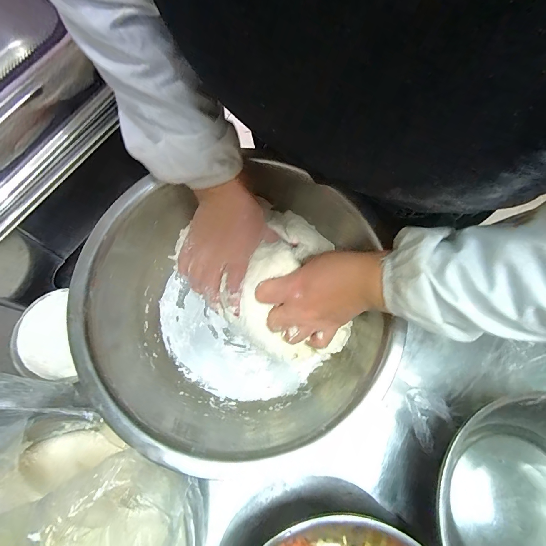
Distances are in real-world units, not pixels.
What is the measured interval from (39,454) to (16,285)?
0.201m

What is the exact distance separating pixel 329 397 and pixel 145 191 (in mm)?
324

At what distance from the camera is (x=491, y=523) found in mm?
371

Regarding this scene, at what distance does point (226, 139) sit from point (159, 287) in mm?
236

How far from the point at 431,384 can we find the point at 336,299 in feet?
0.695

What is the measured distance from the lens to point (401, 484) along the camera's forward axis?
0.383 meters

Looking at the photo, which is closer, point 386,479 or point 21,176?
point 21,176

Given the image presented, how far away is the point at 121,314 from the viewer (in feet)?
1.259

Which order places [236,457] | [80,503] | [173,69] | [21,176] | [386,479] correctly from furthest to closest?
[386,479] → [21,176] → [236,457] → [173,69] → [80,503]

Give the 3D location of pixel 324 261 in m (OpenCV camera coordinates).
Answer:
(0.053, -0.012, 0.320)

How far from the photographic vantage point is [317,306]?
330 millimetres

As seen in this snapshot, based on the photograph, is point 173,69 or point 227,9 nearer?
point 173,69

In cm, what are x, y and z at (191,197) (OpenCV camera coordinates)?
(-12.2, -11.3, 46.7)

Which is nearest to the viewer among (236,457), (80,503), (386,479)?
(80,503)

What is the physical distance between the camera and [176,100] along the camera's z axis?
0.898ft

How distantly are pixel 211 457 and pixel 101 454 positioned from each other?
15.9 centimetres

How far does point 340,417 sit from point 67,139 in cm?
41.2

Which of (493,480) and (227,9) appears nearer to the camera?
(227,9)

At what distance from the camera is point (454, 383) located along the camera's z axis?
41.9 centimetres

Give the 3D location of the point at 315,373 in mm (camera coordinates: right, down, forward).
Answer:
(56, 133, 414)

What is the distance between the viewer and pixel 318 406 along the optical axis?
353mm

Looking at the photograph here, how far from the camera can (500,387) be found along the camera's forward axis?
414mm

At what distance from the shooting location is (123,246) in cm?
38.4
